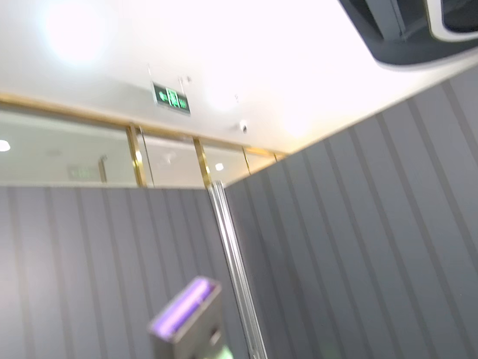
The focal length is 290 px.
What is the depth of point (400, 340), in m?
0.59
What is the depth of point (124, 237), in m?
0.62
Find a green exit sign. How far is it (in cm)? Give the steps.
Location: (168, 98)
Edge pixels: (153, 92), (188, 105)
Apparent size = sqrt((188 - 153)^2 + (105 - 92)^2) = 37 px
True size: about 28.5 cm
Distance from the camera = focal length * true size / apparent size = 290 * 28.5 / 37 = 223.4 cm
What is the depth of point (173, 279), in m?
0.69
